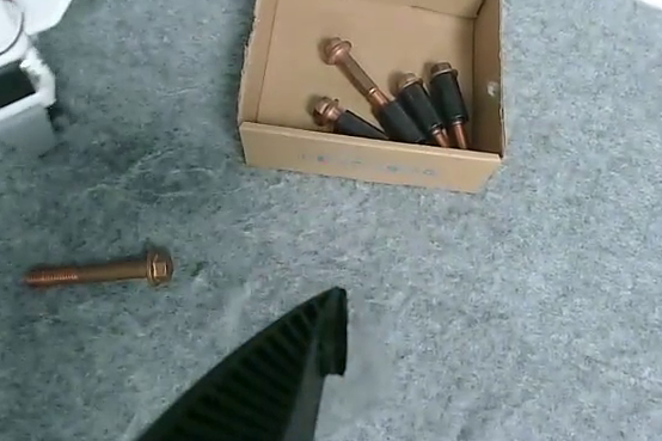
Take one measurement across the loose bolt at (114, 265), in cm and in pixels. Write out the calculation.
True size ≈ 7.6 cm
Endpoints: (31, 268), (172, 264)
Size in the image = √((172 - 31)² + (268 - 264)²) = 141 px
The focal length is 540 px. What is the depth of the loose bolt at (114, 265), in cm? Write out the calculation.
Distance = focal length · true size / size in the image = 540 · 7.6 / 141 = 29.1 cm
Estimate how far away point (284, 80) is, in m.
0.363
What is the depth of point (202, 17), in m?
0.372
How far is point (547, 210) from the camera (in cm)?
36.1
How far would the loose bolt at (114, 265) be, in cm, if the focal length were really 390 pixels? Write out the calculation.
Distance = focal length · true size / size in the image = 390 · 7.6 / 141 = 21.0 cm
